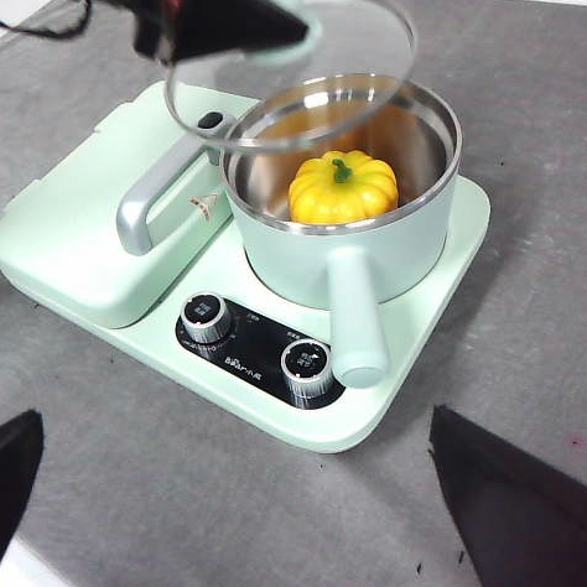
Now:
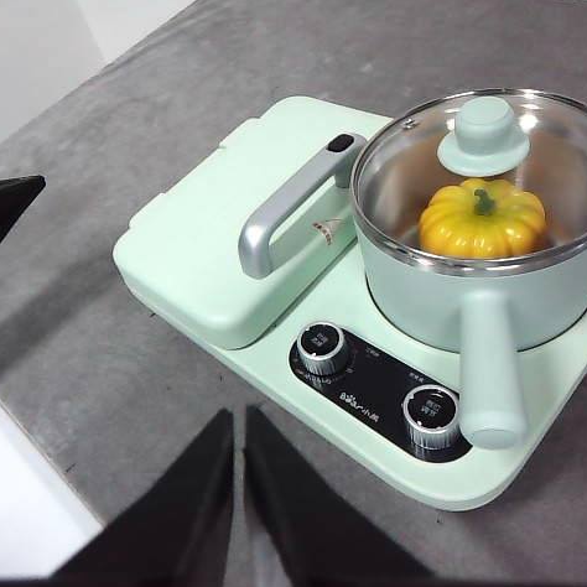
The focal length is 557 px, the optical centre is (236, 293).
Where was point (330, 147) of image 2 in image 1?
[200, 125]
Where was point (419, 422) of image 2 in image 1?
[297, 375]
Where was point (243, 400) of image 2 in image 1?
[134, 380]
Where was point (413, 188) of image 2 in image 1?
[281, 164]
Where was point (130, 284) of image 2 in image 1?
[8, 274]
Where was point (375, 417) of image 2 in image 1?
[258, 376]
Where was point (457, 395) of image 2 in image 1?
[329, 347]
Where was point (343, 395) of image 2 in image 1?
[228, 359]
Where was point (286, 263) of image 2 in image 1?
[166, 239]
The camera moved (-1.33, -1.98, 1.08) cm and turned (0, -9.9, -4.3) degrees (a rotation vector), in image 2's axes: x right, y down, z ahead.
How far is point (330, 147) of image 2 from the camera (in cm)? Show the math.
Match in image 1: (200, 125)
Lens distortion: small
With the camera's turn undone = (200, 125) rotated by (0, 9.9, 4.3) degrees = (309, 125)
Disparity in y = 125 − 147 = -22 px
Pixels from centre = 125 − 293 = -168 px
Depth = (focal length × move down − pixels from centre × move ahead) / disparity = (557 × (-1.98) − (-168) × 1.08) / (-22) = (-1102.86 − (-181.44)) / (-22) = -921.42 / (-22) = 41.9 cm
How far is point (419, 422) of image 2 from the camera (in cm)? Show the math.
Match in image 1: (297, 375)
Lens distortion: small
With the camera's turn undone = (297, 375) rotated by (0, 9.9, 4.3) degrees = (391, 386)
Disparity in y = 386 − 422 = -36 px
Pixels from centre = 386 − 293 = 93 px
Depth = (focal length × move down − pixels from centre × move ahead) / disparity = (557 × (-1.98) − 93 × 1.08) / (-36) = (-1102.86 − 100.44) / (-36) = -1203.3 / (-36) = 33.4 cm
